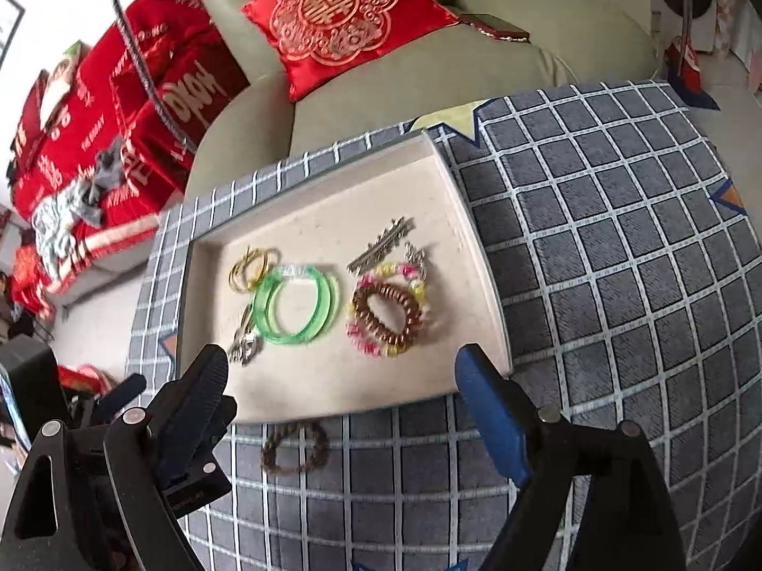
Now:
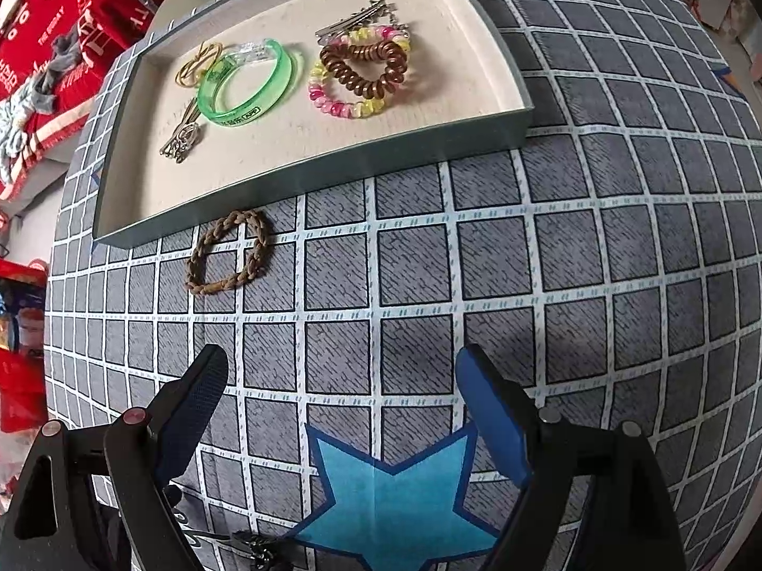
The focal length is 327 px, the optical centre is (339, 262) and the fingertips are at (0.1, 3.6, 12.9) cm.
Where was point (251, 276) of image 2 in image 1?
[311, 467]
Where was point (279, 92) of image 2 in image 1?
[322, 322]
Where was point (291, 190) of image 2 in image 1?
[337, 413]
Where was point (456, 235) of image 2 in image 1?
[456, 450]
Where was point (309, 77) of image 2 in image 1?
[346, 313]
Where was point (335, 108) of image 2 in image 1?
[368, 347]
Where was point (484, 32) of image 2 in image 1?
[485, 271]
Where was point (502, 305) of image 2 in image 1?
[486, 493]
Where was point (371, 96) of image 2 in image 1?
[395, 344]
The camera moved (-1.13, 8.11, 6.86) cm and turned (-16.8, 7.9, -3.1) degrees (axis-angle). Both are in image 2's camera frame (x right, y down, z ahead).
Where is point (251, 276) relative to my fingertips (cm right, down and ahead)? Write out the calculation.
In image 1: (311, 467)
Lens distortion: too large to triangulate
Depth by eye ~ 17.5 cm
Right of the camera ~ -4.9 cm
Down from the camera ~ 0.8 cm
Offset = (right, down, depth) - fingertips = (-4.9, 0.8, 17.5) - (0.1, 3.6, 12.9) = (-5.0, -2.8, 4.6) cm
Between the fingers? no
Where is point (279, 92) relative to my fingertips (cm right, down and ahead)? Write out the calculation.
In image 1: (322, 322)
Lens distortion: too large to triangulate
Depth by eye ~ 18.9 cm
Right of the camera ~ -3.9 cm
Down from the camera ~ -11.0 cm
Offset = (right, down, depth) - fingertips = (-3.9, -11.0, 18.9) - (0.1, 3.6, 12.9) = (-4.0, -14.6, 6.0) cm
Between the fingers? no
